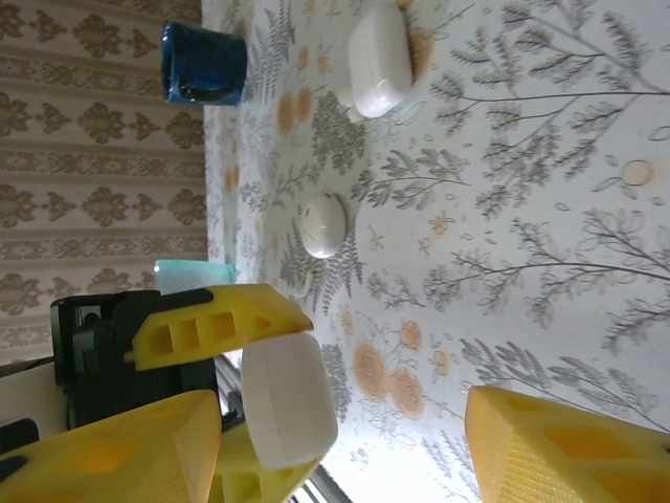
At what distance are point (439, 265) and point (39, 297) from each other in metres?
0.708

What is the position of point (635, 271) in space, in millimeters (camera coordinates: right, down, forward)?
(103, 7, 139)

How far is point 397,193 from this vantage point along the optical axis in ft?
0.825

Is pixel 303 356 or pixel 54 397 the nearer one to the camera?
pixel 303 356

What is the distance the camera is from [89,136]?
2.247ft

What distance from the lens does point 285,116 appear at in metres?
0.396

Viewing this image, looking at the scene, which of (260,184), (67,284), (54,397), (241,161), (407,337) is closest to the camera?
(54,397)

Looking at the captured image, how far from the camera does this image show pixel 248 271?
52.1 centimetres

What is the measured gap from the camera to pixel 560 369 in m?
0.165

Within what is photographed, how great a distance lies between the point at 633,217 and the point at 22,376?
0.227 metres

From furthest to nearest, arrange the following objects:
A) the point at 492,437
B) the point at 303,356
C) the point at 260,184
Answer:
the point at 260,184 > the point at 303,356 > the point at 492,437

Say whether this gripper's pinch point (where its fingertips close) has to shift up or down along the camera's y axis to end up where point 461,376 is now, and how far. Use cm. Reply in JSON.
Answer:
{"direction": "down", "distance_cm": 3.0}

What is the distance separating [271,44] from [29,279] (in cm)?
56.0

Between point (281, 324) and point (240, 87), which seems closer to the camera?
point (281, 324)

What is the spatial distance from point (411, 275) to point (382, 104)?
0.331 feet

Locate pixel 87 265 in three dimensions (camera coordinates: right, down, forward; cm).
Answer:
(-43.1, 2.5, 69.7)

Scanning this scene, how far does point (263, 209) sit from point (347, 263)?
18.8 cm

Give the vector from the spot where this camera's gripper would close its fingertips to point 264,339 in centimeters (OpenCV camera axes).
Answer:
(-2.7, -0.5, 5.2)

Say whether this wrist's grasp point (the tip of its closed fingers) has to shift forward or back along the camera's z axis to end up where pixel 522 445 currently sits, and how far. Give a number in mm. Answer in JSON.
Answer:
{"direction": "back", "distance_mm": 27}

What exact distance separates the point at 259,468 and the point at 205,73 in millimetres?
440

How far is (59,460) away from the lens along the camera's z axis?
63 millimetres

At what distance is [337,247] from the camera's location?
0.305 metres

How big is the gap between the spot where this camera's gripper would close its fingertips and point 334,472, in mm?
290

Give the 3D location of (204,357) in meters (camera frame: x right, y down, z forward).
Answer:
(-0.049, 0.039, 0.148)

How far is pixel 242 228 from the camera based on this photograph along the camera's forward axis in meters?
0.535

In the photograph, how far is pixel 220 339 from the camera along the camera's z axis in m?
0.148

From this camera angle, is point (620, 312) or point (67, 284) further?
point (67, 284)
